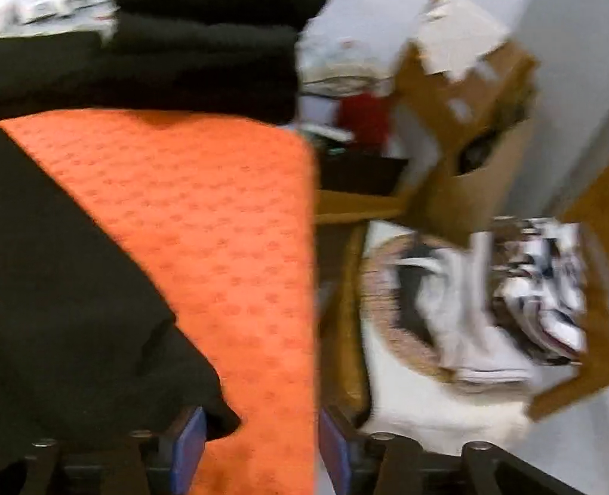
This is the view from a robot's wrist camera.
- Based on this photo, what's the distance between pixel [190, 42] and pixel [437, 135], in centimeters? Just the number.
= 70.2
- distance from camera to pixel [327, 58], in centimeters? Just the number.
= 107.7
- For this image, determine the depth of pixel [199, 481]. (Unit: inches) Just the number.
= 9.8
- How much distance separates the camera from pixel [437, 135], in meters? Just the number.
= 0.988
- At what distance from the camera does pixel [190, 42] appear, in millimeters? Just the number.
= 436
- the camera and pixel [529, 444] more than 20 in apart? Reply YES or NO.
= YES.
